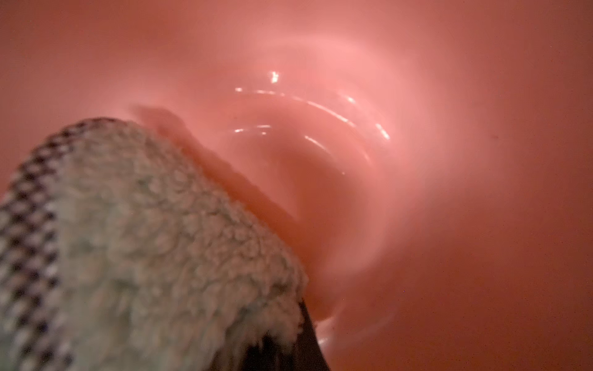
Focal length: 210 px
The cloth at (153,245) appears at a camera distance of 65 mm.
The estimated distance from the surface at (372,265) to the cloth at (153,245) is 79 mm.
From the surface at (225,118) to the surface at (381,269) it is 81 mm.
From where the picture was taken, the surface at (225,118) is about 75 mm away.
